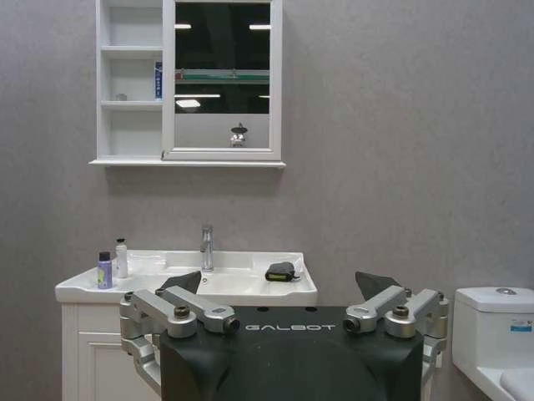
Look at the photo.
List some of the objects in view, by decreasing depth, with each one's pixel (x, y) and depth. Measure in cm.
1. blue toothpaste box: [158, 65], 136.1 cm
2. silver faucet: [206, 247], 134.7 cm
3. white vanity cabinet: [180, 83], 131.5 cm
4. white sink: [237, 278], 129.4 cm
5. white toilet: [493, 338], 125.3 cm
6. black pouch: [281, 271], 123.3 cm
7. clear white bottle: [121, 251], 121.0 cm
8. purple bottle: [104, 273], 108.4 cm
9. white vanity cabinet: [95, 366], 99.4 cm

